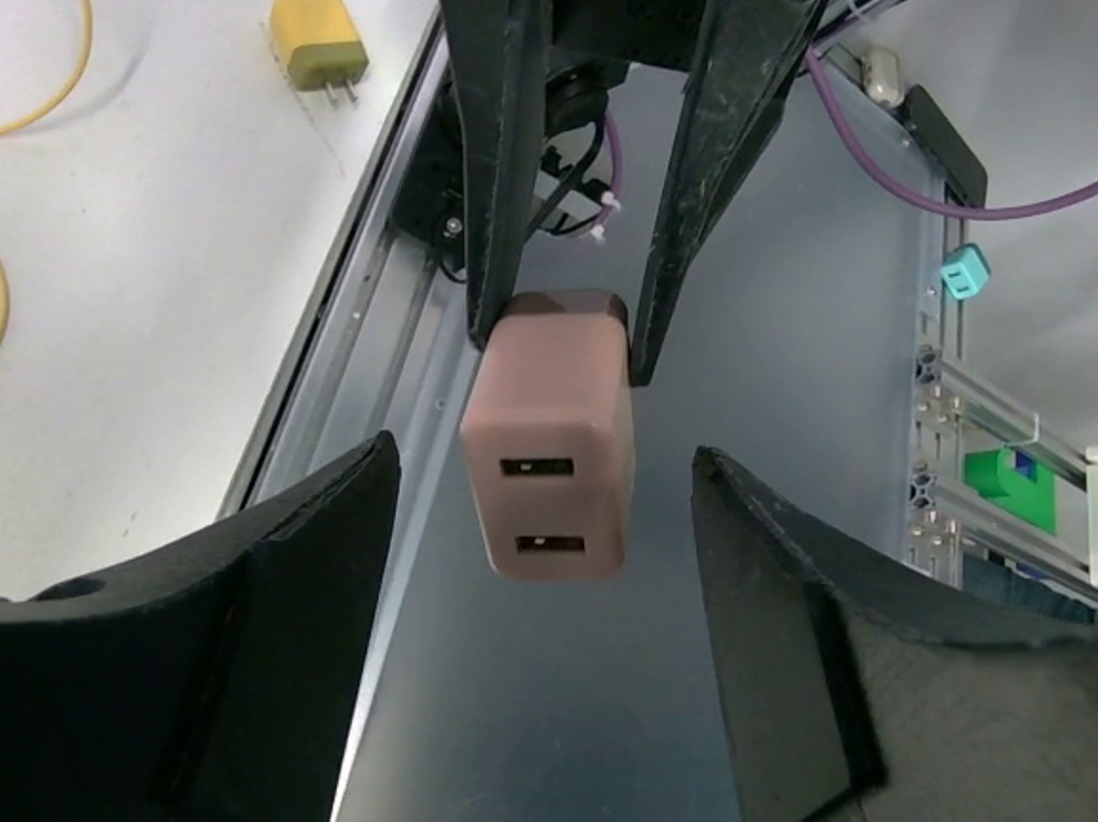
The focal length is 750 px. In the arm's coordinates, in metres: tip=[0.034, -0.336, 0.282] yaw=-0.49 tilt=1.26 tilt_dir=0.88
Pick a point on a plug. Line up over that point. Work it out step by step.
Plug: at (549, 440)
Spot straight below the gripper: (544, 458)
Error right in the image ≈ -0.014 m
Error up in the image ≈ -0.003 m
Image right, in the arm's axes = (cos(yaw), sin(yaw)) = (cos(-0.49), sin(-0.49)) = (0.882, -0.471)
Image up, in the arm's axes = (-sin(yaw), cos(yaw)) = (0.471, 0.882)
Move = error right × image right + error up × image up = -0.014 × (0.882, -0.471) + (-0.003) × (0.471, 0.882) = (-0.014, 0.004) m
Goal = tip + move = (0.034, -0.336) + (-0.014, 0.004) = (0.020, -0.332) m
Distance to move = √((-0.014)² + 0.004²) = 0.015 m
Lined up to begin with (within 0.02 m)? 0.015 < 0.02, so yes
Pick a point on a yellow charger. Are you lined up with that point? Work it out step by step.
Yellow charger: at (316, 37)
Spot straight below the gripper: (544, 458)
Error right in the image ≈ -0.020 m
Error up in the image ≈ 0.274 m
Image right, in the arm's axes = (cos(yaw), sin(yaw)) = (cos(-0.49), sin(-0.49)) = (0.882, -0.471)
Image up, in the arm's axes = (-sin(yaw), cos(yaw)) = (0.471, 0.882)
Move = error right × image right + error up × image up = -0.020 × (0.882, -0.471) + 0.274 × (0.471, 0.882) = (0.111, 0.251) m
Goal = tip + move = (0.034, -0.336) + (0.111, 0.251) = (0.145, -0.085) m
Distance to move = √(0.111² + 0.251²) = 0.274 m
Lined up (within 0.02 m)? 0.274 ≥ 0.02, so no
